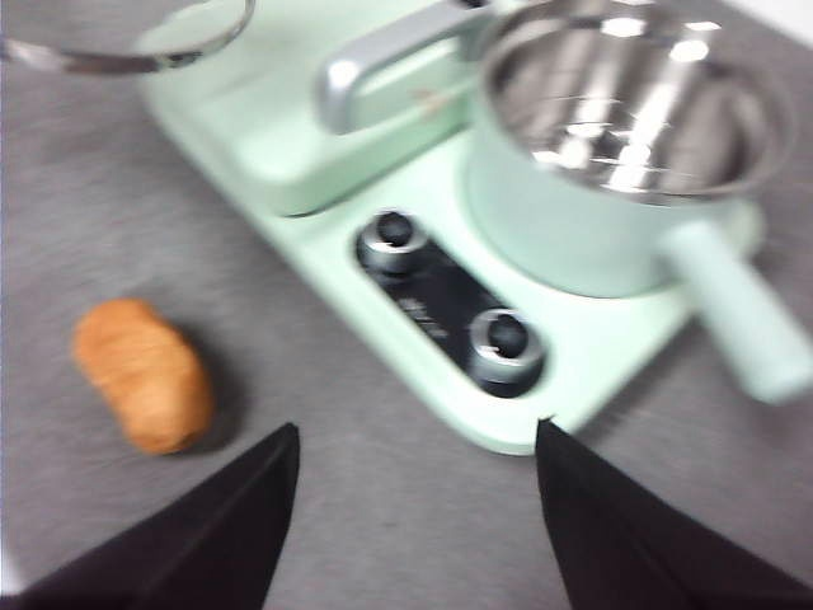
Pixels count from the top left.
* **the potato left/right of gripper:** left
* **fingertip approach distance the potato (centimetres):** 15.4
